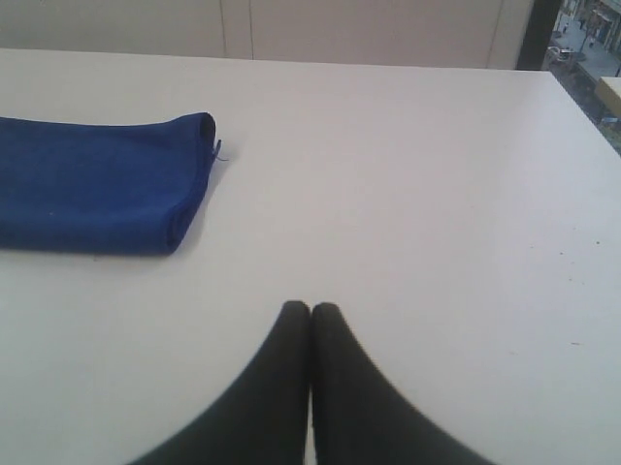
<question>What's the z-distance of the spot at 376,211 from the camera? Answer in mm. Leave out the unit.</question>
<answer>412</answer>
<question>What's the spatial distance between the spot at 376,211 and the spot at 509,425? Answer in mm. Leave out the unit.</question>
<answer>198</answer>
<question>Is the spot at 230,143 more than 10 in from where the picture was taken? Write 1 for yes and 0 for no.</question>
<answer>1</answer>
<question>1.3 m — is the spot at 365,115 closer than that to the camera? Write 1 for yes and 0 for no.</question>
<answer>1</answer>
